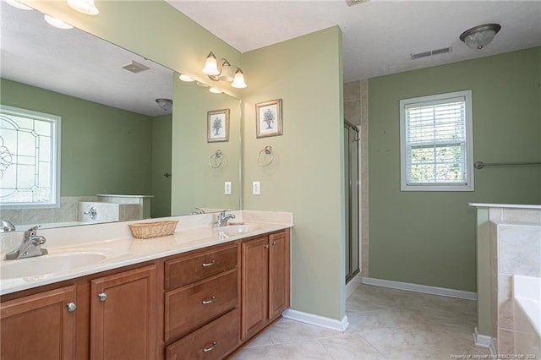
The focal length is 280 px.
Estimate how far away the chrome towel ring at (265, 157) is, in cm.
260.7
